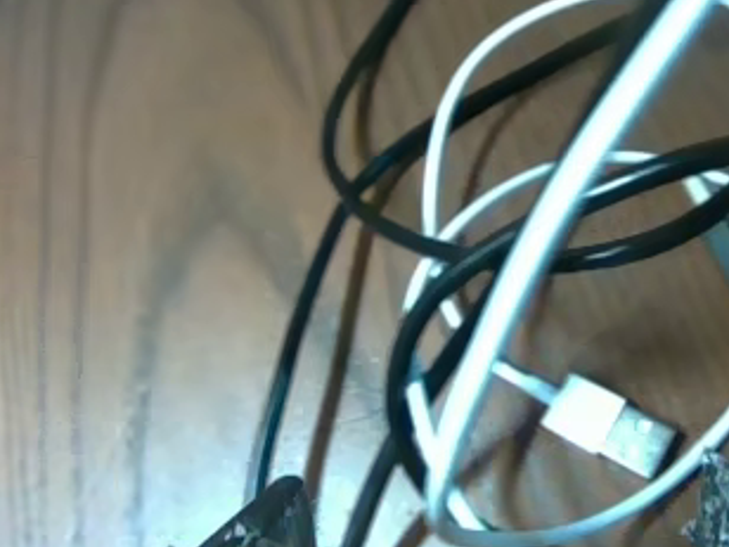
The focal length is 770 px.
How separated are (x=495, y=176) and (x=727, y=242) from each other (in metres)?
0.060

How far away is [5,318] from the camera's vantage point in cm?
23.2

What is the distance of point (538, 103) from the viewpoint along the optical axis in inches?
7.78

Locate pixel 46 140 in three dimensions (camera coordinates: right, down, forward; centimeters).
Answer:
(-9.6, -4.1, 25.4)

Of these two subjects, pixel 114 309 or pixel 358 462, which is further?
pixel 114 309

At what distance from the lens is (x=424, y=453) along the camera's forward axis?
0.171 metres

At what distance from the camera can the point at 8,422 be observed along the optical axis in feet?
0.712

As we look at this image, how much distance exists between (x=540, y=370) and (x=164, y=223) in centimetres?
11.5

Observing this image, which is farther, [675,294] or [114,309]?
[114,309]

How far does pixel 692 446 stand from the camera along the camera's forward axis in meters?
0.153

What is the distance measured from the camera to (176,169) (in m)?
0.231

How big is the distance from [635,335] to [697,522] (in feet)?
0.303

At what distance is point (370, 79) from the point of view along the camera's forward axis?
22.0 centimetres

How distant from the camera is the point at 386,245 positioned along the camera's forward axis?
7.76 inches

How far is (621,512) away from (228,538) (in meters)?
0.102

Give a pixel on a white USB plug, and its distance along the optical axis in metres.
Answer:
[600,425], 0.160 metres

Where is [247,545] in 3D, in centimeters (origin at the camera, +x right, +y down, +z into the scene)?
(-1.1, 2.6, 7.7)

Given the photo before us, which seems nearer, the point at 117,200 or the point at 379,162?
the point at 379,162

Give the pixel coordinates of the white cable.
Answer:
[592, 159]
